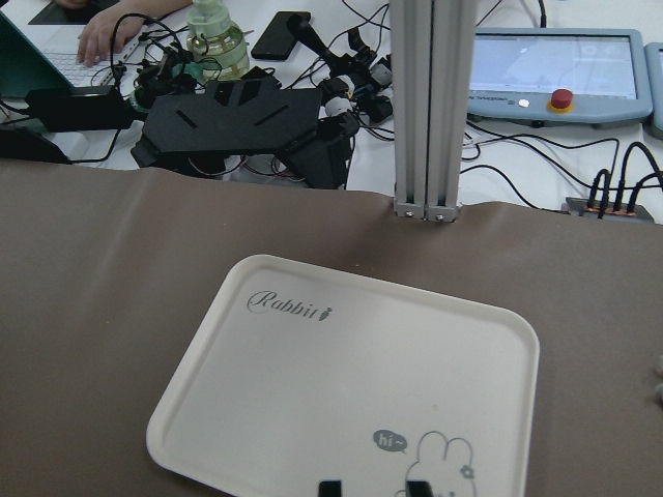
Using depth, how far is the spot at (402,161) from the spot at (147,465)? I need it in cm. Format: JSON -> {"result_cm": 35.6}
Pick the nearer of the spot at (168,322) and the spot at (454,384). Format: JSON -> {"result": "spot at (454,384)"}
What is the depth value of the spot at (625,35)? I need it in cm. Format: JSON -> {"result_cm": 77.9}
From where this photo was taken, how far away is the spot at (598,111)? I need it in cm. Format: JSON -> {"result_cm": 68.8}
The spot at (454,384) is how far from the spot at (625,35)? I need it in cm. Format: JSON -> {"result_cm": 69.9}
